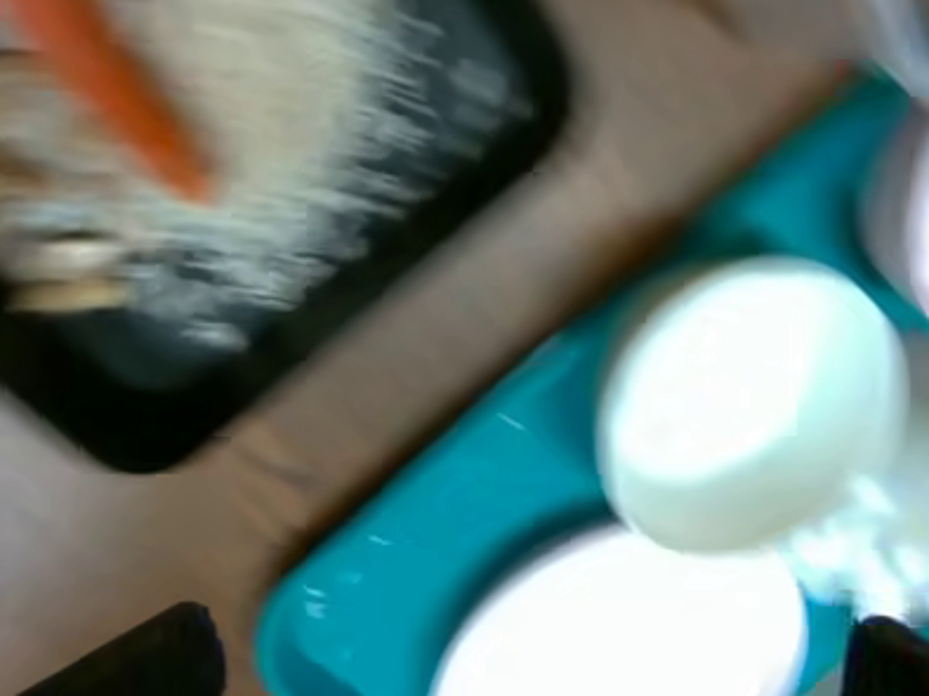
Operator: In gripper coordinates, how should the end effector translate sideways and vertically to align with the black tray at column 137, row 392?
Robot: In the gripper's frame, pointing the fingers straight at the black tray at column 137, row 392 calls for a shift of 0.132 meters left and 0.046 meters down.
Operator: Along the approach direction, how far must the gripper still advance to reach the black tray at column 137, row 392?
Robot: Estimated 0.154 meters.
